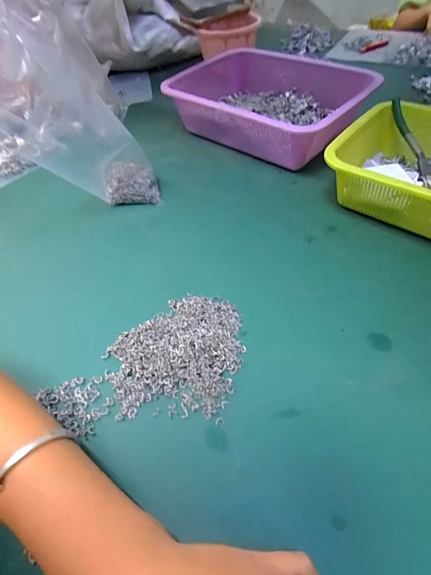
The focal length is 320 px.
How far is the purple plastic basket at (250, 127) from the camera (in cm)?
51.8
